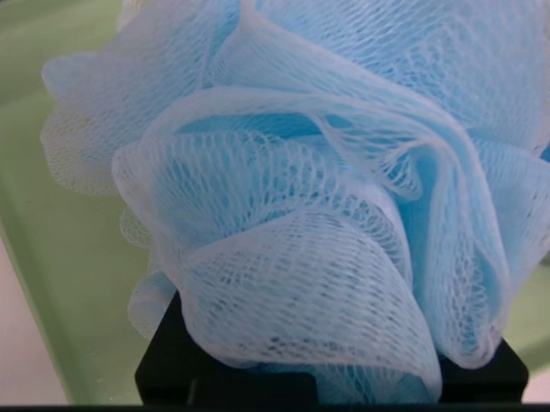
- In the actual world, pixel (231, 145) is how far from pixel (381, 298)?
- 1.7 inches
- How far back from the lens is pixel (121, 248)?
- 7.3 inches
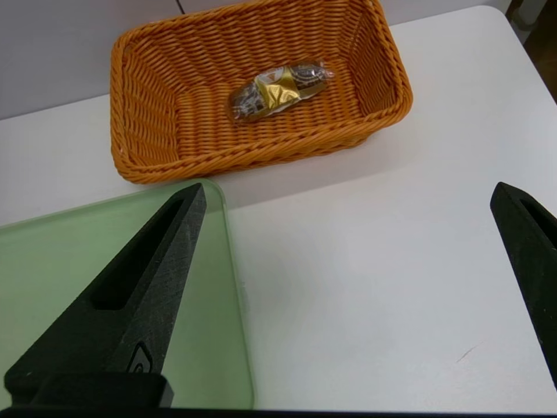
- In the actual world, pixel (481, 33) is how far from pixel (154, 85)?
- 16.9 inches
- How far back from the lens is pixel (154, 85)?
- 18.3 inches
